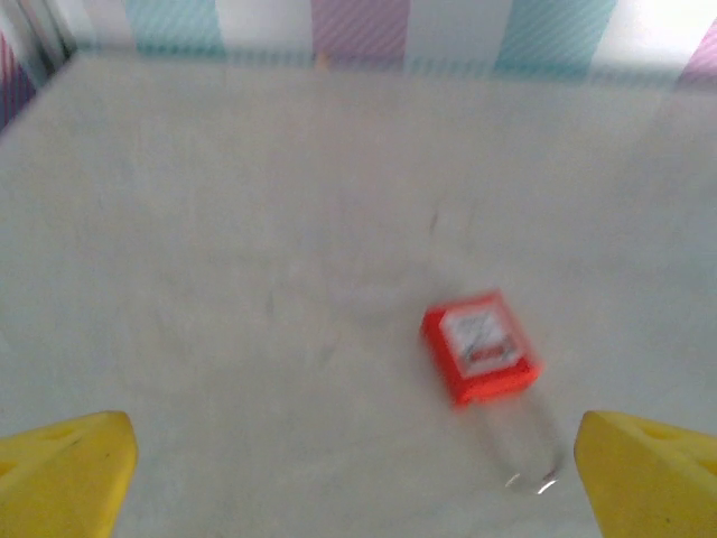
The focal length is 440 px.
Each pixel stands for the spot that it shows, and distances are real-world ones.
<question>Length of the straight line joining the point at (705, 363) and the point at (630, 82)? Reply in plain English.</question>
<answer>approx 29.0 centimeters</answer>
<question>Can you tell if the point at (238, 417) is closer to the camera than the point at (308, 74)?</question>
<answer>Yes.</answer>
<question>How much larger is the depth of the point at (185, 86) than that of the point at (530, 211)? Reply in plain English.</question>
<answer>The point at (185, 86) is 8.6 centimeters farther back.</answer>
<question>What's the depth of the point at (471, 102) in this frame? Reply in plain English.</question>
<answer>Close to 36.1 centimeters.</answer>
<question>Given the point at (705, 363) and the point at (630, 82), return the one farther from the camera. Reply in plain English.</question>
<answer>The point at (630, 82) is the more distant one.</answer>
